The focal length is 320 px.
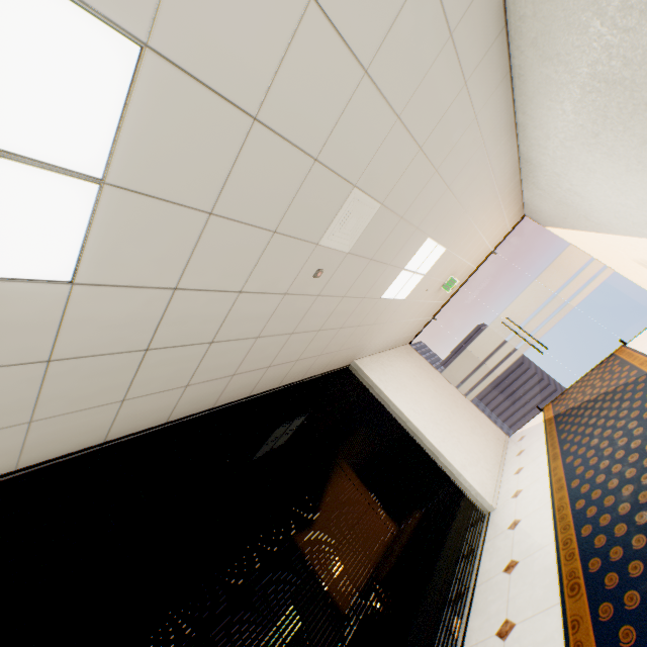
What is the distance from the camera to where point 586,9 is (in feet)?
5.72

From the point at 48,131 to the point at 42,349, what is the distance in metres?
1.04

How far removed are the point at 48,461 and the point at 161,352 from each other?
3.50 feet

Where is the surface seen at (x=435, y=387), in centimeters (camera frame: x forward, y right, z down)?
(702, 242, 139)

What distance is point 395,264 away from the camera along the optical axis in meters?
3.93

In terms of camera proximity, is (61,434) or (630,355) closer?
(61,434)

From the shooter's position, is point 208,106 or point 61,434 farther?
point 61,434

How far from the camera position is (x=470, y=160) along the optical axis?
3312 mm

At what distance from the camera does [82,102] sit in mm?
1069

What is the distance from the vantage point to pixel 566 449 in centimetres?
438

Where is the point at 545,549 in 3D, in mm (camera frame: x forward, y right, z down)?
(3035, 2082, 2120)

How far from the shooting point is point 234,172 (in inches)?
63.7

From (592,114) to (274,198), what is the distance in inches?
102

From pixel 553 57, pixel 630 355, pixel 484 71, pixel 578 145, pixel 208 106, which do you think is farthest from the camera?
pixel 630 355

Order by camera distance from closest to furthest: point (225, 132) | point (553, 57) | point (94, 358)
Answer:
1. point (225, 132)
2. point (94, 358)
3. point (553, 57)

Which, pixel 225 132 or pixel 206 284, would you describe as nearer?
pixel 225 132

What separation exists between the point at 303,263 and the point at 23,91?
180 cm

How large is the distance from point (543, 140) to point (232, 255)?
349cm

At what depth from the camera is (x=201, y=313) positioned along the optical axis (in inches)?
86.4

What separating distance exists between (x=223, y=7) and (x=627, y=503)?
4159 millimetres

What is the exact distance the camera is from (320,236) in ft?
8.16

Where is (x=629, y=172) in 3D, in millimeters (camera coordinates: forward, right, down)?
(2863, 2707, -1338)

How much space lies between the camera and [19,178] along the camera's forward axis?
1.10 meters
